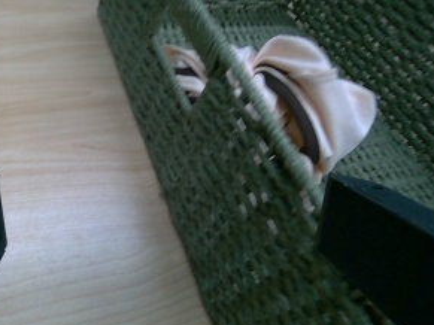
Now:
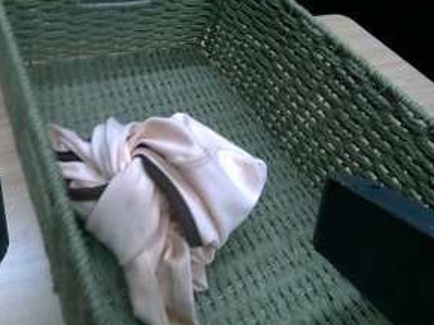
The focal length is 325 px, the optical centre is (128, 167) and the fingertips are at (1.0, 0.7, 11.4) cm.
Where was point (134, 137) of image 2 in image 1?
[257, 56]
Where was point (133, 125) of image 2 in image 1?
[252, 48]
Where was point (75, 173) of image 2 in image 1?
[193, 86]
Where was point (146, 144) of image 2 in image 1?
[269, 62]
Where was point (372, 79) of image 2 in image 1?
out of view
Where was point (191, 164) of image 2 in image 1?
[320, 78]
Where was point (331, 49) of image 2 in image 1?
out of view
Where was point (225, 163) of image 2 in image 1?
[343, 89]
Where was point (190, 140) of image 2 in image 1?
[317, 57]
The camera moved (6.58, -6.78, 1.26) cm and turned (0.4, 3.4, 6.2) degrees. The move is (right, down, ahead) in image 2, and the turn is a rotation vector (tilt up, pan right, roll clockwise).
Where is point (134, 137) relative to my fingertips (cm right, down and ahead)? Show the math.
Same point in image 1: (257, 56)
Lens distortion: small
Corrected for the turn = (257, 56) rotated by (-0.4, -3.4, -6.2) degrees = (223, 49)
Disparity in x = 223 - 134 = 89 px
Pixels from centre = 223 - 128 = 95 px
Depth = (focal length * move right - pixels from centre * move ahead) / disparity = (325 * 6.58 - 95 * 1.26) / 89 = (2138.5 - 119.7) / 89 = 2018.8 / 89 = 22.7 cm
Right of the camera = (x - centre x) * depth / focal length = (134 - 128) * 22.7 / 325 = 0.4 cm
Down from the camera = (y - centre y) * depth / focal length = (137 - 167) * 22.7 / 325 = -2.1 cm
From the fingertips = (right, down, depth) - fingertips = (0.4, -2.1, 22.7) - (1.0, 0.7, 11.4) = (-0.6, -2.8, 11.3) cm
Between the fingers? no
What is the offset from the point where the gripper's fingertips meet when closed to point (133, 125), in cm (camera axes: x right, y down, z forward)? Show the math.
Same point in image 1: (252, 48)
Lens distortion: small
Corrected for the turn = (252, 48) rotated by (-0.4, -3.4, -6.2) degrees = (217, 41)
Disparity in x = 217 - 133 = 84 px
Pixels from centre = 217 - 128 = 89 px
Depth = (focal length * move right - pixels from centre * move ahead) / disparity = (325 * 6.58 - 89 * 1.26) / 84 = (2138.5 - 112.14) / 84 = 2026.36 / 84 = 24.1 cm
Right of the camera = (x - centre x) * depth / focal length = (133 - 128) * 24.1 / 325 = 0.4 cm
Down from the camera = (y - centre y) * depth / focal length = (125 - 167) * 24.1 / 325 = -3.1 cm
From the fingertips = (right, down, depth) - fingertips = (0.4, -3.1, 24.1) - (1.0, 0.7, 11.4) = (-0.6, -3.8, 12.7) cm
Between the fingers? no
